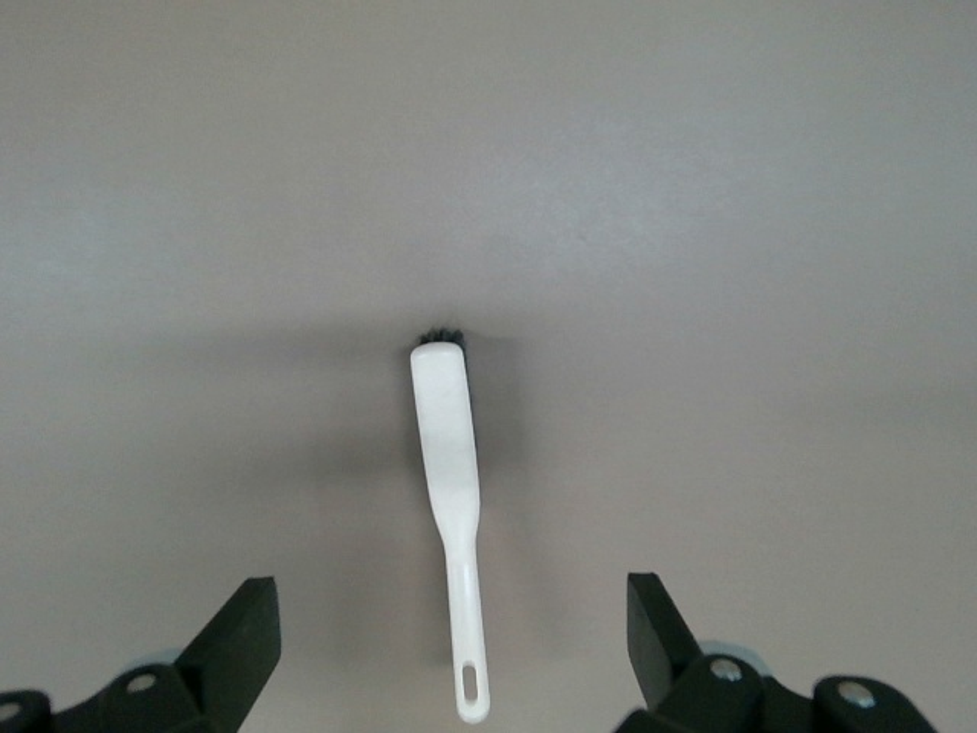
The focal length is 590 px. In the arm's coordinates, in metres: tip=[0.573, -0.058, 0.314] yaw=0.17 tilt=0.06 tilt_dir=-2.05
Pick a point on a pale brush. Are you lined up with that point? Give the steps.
Pale brush: at (446, 428)
Going straight down, the gripper lands at: (488, 380)
Error right in the image ≈ -0.030 m
Error up in the image ≈ -0.029 m
Image right, in the arm's axes = (cos(yaw), sin(yaw)) = (cos(0.17), sin(0.17)) = (0.986, 0.169)
Image up, in the arm's axes = (-sin(yaw), cos(yaw)) = (-0.169, 0.986)
Move = error right × image right + error up × image up = -0.030 × (0.986, 0.169) + (-0.029) × (-0.169, 0.986) = (-0.025, -0.034) m
New position = tip + move = (0.573, -0.058) + (-0.025, -0.034) = (0.548, -0.092) m
Distance to move = √((-0.025)² + (-0.034)²) = 0.042 m
Lined up (within 0.02 m)? 0.042 ≥ 0.02, so no
